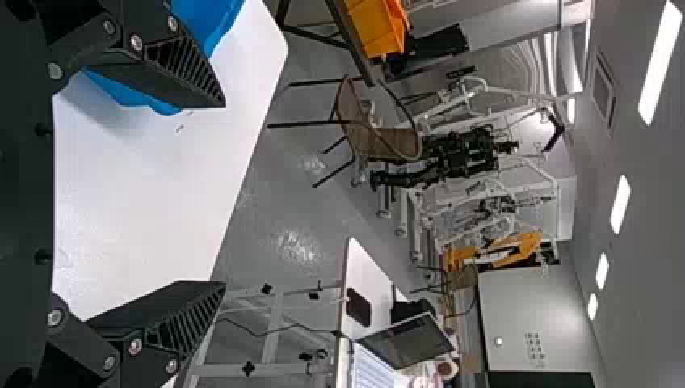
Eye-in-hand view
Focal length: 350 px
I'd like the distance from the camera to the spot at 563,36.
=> Roughly 461.2 cm from the viewpoint.
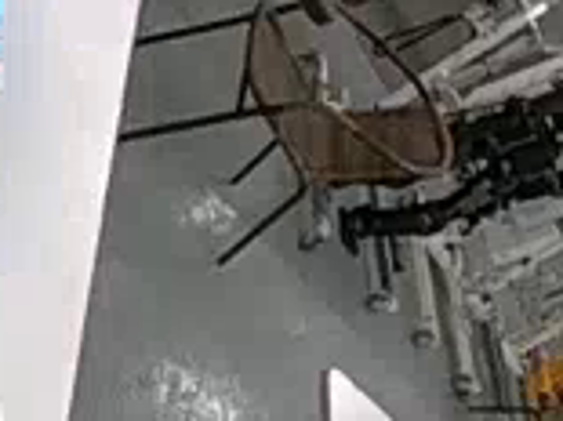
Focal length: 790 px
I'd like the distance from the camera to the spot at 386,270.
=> Roughly 367.1 cm from the viewpoint.
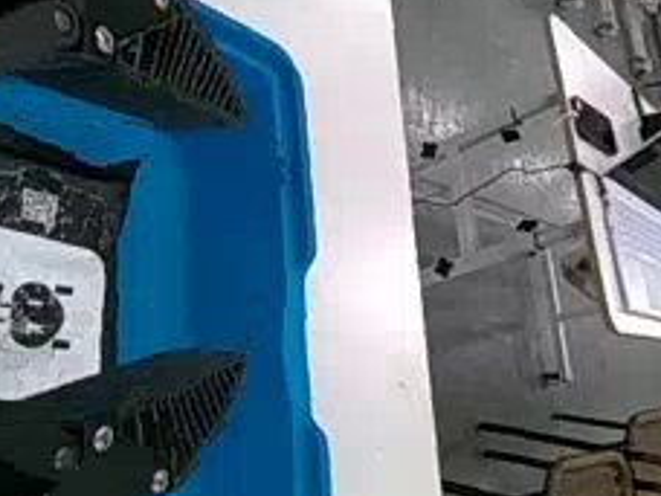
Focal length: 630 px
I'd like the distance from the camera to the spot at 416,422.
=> Roughly 46.5 cm from the viewpoint.
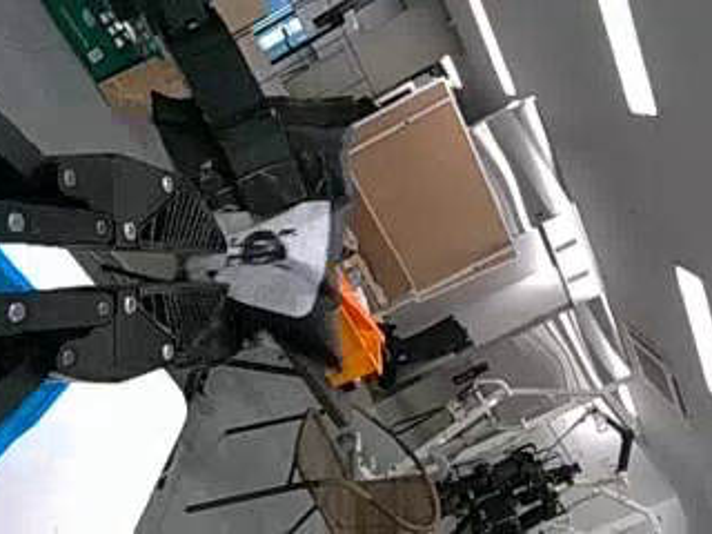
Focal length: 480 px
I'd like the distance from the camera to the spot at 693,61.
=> Roughly 247.0 cm from the viewpoint.
